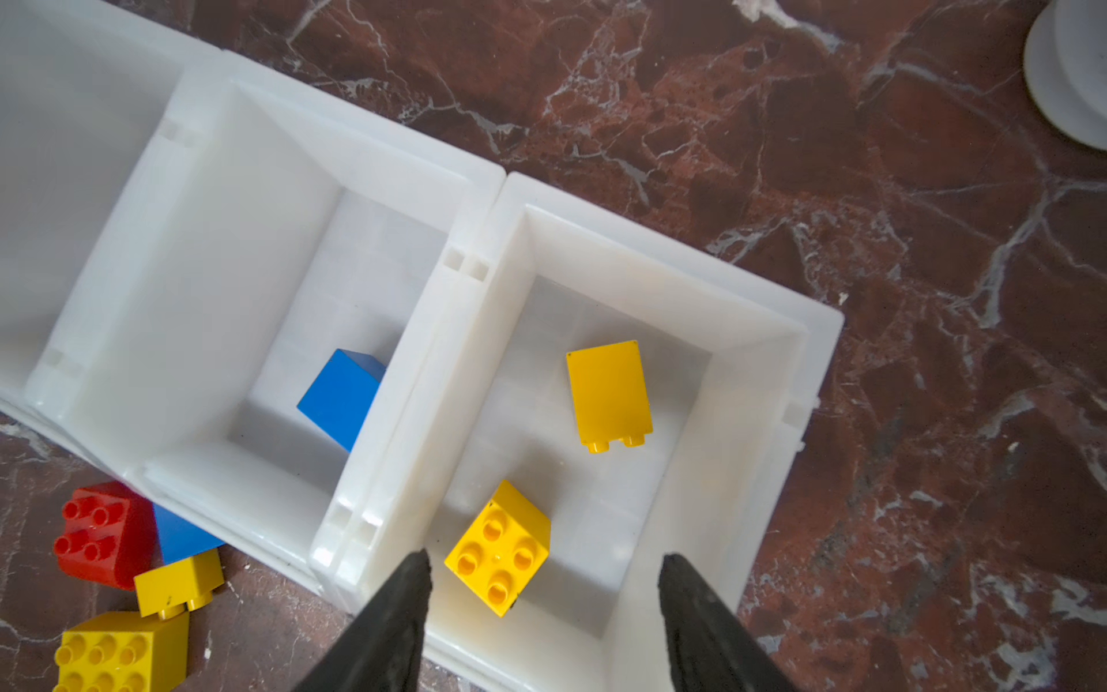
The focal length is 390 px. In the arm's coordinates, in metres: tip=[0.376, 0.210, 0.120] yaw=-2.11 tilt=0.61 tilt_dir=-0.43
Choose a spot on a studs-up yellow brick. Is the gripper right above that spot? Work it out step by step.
Studs-up yellow brick: at (501, 551)
Spot straight below the gripper: (551, 482)
Offset right in the picture ~ -0.019 m
Offset up in the picture ~ -0.019 m
Picture right, in the arm's axes = (cos(yaw), sin(yaw)) = (cos(-2.11), sin(-2.11)) = (-0.513, -0.858)
Picture up, in the arm's axes = (-sin(yaw), cos(yaw)) = (0.858, -0.513)
Move = offset right * picture right + offset up * picture up = -0.019 * (-0.513, -0.858) + (-0.019) * (0.858, -0.513) = (-0.007, 0.026) m
Goal = tip + move = (0.376, 0.210) + (-0.007, 0.026) = (0.369, 0.236) m
Distance to move = sqrt((-0.007)**2 + 0.026**2) = 0.027 m
Lined up (within 0.02 m)? 0.027 >= 0.02, so no
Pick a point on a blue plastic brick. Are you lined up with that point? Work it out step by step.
Blue plastic brick: at (336, 402)
Spot straight below the gripper: (551, 482)
Offset right in the picture ~ -0.096 m
Offset up in the picture ~ 0.038 m
Picture right, in the arm's axes = (cos(yaw), sin(yaw)) = (cos(-2.11), sin(-2.11)) = (-0.513, -0.858)
Picture up, in the arm's axes = (-sin(yaw), cos(yaw)) = (0.858, -0.513)
Move = offset right * picture right + offset up * picture up = -0.096 * (-0.513, -0.858) + 0.038 * (0.858, -0.513) = (0.082, 0.063) m
Goal = tip + move = (0.376, 0.210) + (0.082, 0.063) = (0.458, 0.273) m
Distance to move = sqrt(0.082**2 + 0.063**2) = 0.103 m
Lined up (within 0.02 m)? 0.103 >= 0.02, so no
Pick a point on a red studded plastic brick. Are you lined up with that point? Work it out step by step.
Red studded plastic brick: at (105, 544)
Spot straight below the gripper: (551, 482)
Offset right in the picture ~ -0.222 m
Offset up in the picture ~ -0.027 m
Picture right, in the arm's axes = (cos(yaw), sin(yaw)) = (cos(-2.11), sin(-2.11)) = (-0.513, -0.858)
Picture up, in the arm's axes = (-sin(yaw), cos(yaw)) = (0.858, -0.513)
Move = offset right * picture right + offset up * picture up = -0.222 * (-0.513, -0.858) + (-0.027) * (0.858, -0.513) = (0.091, 0.204) m
Goal = tip + move = (0.376, 0.210) + (0.091, 0.204) = (0.467, 0.414) m
Distance to move = sqrt(0.091**2 + 0.204**2) = 0.223 m
Lined up (within 0.02 m)? 0.223 >= 0.02, so no
